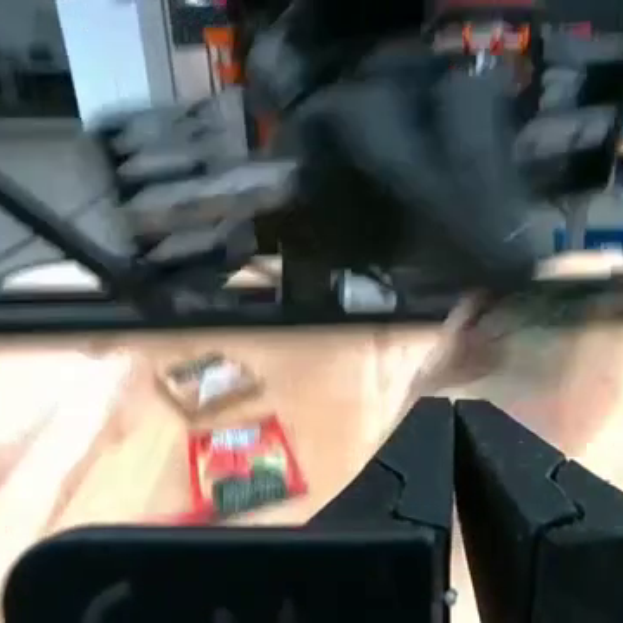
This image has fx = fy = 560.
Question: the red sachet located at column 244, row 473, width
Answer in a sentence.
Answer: The physical width of the red sachet located at column 244, row 473 comes out to 6.2 cm.

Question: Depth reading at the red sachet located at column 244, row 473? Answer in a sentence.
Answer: The estimated depth of the red sachet located at column 244, row 473 from the camera is 34.2 cm.

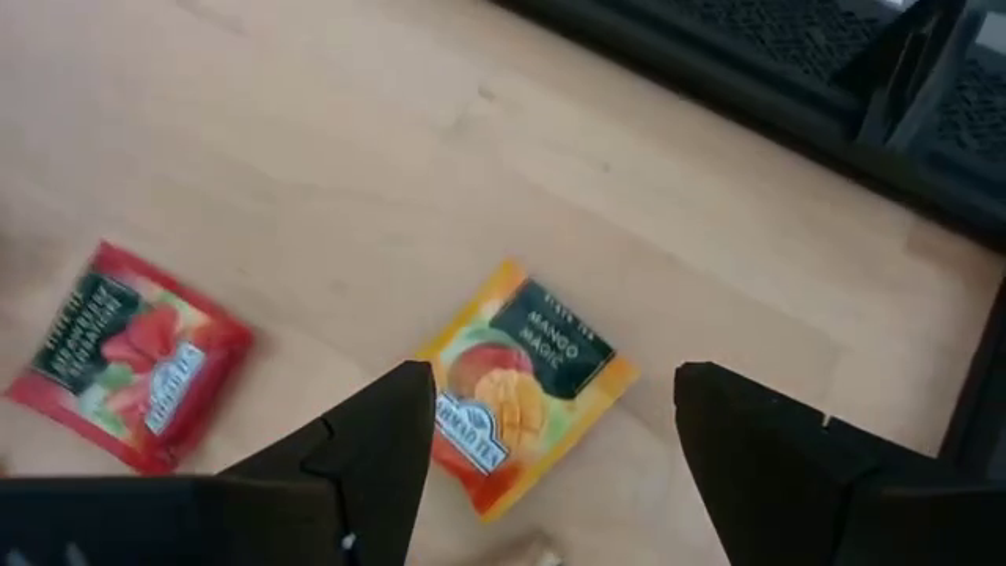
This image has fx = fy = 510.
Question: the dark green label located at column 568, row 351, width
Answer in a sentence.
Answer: The physical width of the dark green label located at column 568, row 351 comes out to 2.3 cm.

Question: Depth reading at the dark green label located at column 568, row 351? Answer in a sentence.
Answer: The estimated depth of the dark green label located at column 568, row 351 from the camera is 18.6 cm.

